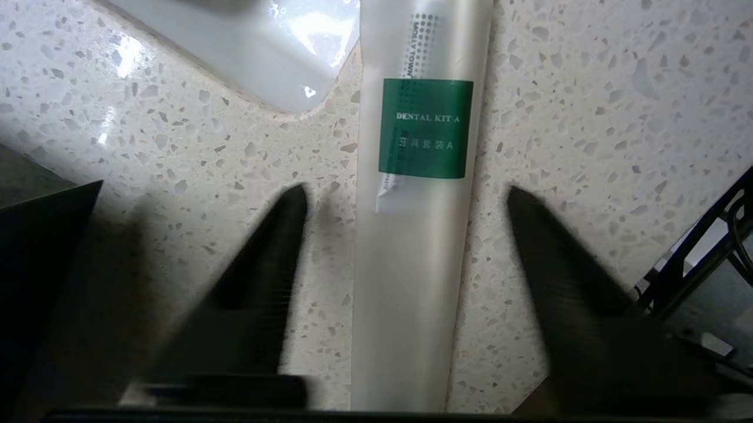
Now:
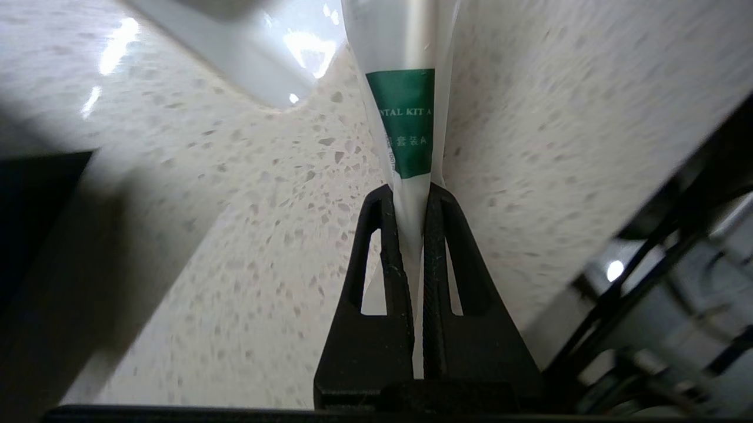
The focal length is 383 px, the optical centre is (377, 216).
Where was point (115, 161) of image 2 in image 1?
[127, 186]
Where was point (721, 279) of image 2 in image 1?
out of view
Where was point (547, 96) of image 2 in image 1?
[606, 73]
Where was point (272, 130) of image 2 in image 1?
[288, 140]
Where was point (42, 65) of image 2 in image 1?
[40, 91]
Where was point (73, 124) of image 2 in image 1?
[79, 151]
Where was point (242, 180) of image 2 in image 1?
[260, 197]
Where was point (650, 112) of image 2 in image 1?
[739, 79]
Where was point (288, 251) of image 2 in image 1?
[317, 269]
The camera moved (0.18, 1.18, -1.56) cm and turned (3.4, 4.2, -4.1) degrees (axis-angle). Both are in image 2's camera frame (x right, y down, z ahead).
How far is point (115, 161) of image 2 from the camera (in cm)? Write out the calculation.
Same point in image 1: (127, 186)
Lens distortion: small
Corrected for the turn = (127, 186) rotated by (-3.4, -4.2, 4.1) degrees = (88, 188)
Parallax in x = 88 - 115 = -27 px
Pixels from centre = 88 - 377 = -289 px
Depth = (focal length * move right - pixels from centre * move ahead) / parallax = (383 * 0.18 - (-289) * (-1.56)) / (-27) = (68.94 - 450.84) / (-27) = -381.9 / (-27) = 14.1 cm
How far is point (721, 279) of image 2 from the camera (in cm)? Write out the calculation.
Same point in image 1: out of view, so can't triangulate
Depth ~ 29.7 cm
